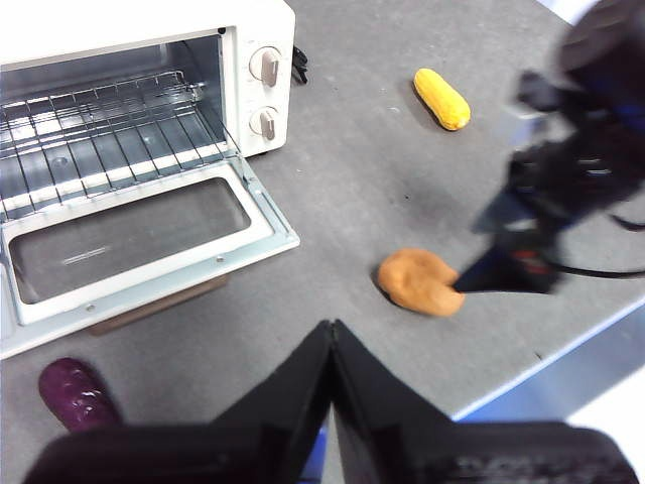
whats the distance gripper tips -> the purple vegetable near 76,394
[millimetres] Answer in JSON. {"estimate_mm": 342}
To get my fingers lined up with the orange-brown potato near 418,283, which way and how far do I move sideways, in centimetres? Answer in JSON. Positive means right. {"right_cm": 9.0}
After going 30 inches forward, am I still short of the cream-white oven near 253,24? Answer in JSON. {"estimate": false}
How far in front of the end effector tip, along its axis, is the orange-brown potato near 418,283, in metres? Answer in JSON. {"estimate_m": 0.320}
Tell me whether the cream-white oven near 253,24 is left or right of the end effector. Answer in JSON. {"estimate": "left"}
